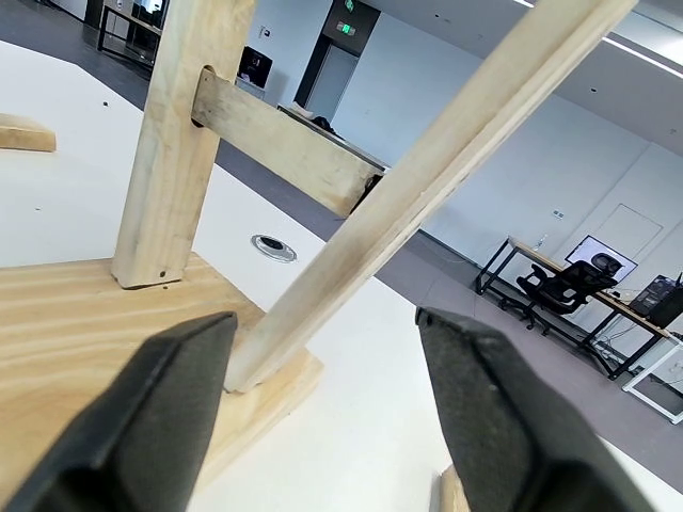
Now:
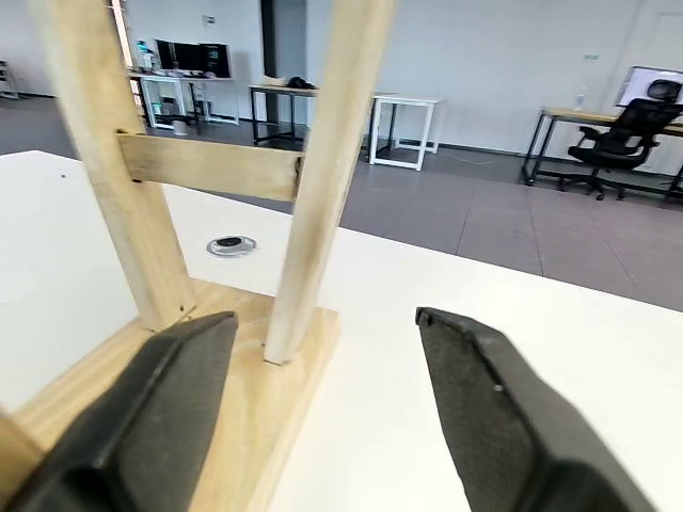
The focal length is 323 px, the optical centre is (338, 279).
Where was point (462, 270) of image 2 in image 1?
hidden
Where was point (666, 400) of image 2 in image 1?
out of view
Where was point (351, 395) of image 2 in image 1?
[374, 432]
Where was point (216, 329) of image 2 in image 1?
on the gripper
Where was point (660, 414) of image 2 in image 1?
out of view
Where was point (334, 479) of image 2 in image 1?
out of view
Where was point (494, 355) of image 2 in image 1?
on the gripper
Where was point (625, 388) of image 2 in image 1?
hidden
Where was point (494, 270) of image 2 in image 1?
hidden
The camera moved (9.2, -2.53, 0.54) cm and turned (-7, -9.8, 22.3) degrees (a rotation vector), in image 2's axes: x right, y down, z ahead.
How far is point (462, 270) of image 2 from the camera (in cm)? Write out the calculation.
Same point in image 1: hidden, so can't triangulate
Depth by eye ≈ 38.1 cm
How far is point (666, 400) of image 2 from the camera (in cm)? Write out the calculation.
Same point in image 1: out of view, so can't triangulate
Depth by eye ≈ 24.4 cm
